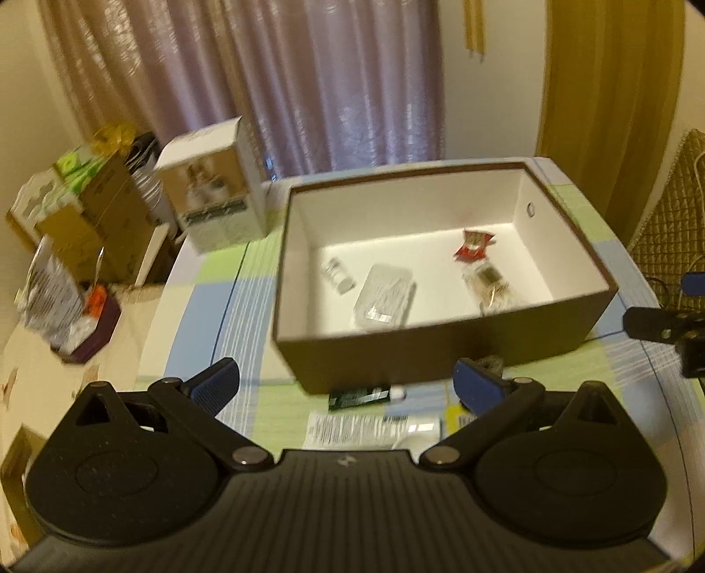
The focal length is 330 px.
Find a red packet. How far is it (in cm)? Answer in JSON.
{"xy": [474, 245], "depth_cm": 43.2}
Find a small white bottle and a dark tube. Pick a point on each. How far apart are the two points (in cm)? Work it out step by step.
Small white bottle: pixel (337, 276), depth ≈ 43.3 cm
Dark tube: pixel (361, 397), depth ≈ 33.3 cm
Gap in the image plane ≈ 13.3 cm
Depth gap = 43.3 − 33.3 = 10.0 cm
Straight-line distance = √(gap in the image plane² + depth gap²) = √(13.3² + 10.0²) = 16.6 cm
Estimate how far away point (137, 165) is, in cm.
113.9
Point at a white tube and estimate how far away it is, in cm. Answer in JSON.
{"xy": [375, 428], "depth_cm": 30.0}
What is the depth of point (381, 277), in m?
0.415
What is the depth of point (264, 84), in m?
1.210
